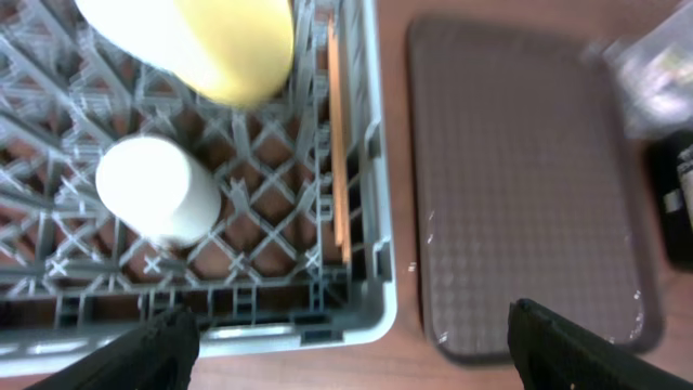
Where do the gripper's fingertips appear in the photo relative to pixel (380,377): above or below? above
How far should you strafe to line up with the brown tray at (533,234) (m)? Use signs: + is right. 0.212
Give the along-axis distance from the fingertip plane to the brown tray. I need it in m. 0.273
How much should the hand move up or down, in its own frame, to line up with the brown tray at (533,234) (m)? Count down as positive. 0.145
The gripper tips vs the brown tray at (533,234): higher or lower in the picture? lower
